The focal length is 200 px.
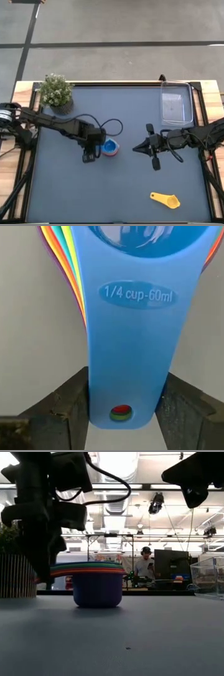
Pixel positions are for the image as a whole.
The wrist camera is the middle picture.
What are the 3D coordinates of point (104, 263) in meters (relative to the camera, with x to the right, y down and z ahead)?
(-0.002, -0.023, 0.063)

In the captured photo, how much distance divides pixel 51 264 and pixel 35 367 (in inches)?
2.83

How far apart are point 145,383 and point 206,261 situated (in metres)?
0.050

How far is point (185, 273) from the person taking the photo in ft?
0.210

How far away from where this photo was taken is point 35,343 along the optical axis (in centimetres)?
13.8

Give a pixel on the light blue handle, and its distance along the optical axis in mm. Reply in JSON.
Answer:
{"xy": [119, 394], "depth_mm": 86}

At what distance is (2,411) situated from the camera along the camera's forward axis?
0.141 metres

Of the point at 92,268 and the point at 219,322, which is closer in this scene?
the point at 92,268

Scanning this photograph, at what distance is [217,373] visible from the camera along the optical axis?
6.11 inches

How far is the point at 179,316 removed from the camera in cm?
7.0

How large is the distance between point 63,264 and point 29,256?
6.6 cm

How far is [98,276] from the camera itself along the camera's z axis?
0.064 meters

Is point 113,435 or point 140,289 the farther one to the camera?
point 113,435

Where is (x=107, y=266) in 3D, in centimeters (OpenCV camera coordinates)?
(-0.1, -2.2, 6.3)

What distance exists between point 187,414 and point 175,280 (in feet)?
0.144

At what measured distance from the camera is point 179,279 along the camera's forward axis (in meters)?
0.064

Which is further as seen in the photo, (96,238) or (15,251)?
(15,251)

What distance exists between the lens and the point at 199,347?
15.1cm
